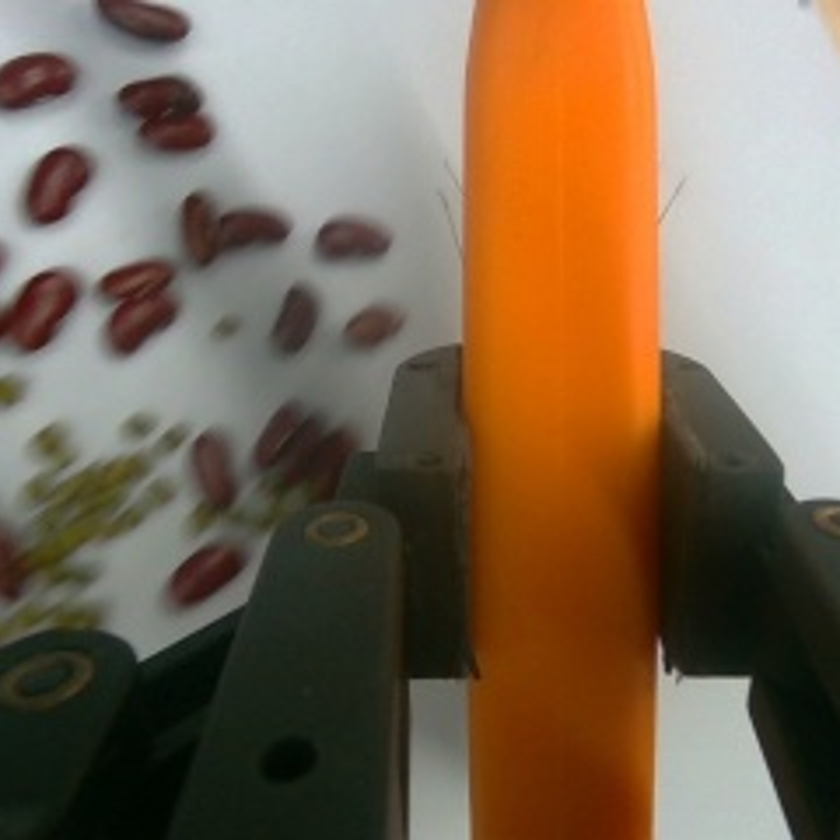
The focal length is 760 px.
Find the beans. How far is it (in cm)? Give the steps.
Location: (47, 309)
Edges: (19, 341), (63, 274)
Size in pixels = sqrt((63 - 19)^2 + (341 - 274)^2) = 80 px
True size ≈ 1.5 cm
Distance from the camera = focal length * true size / size in pixels = 760 * 1.5 / 80 = 14.2 cm
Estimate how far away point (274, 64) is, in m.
0.17
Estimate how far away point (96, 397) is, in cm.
14.4
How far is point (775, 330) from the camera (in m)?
0.22
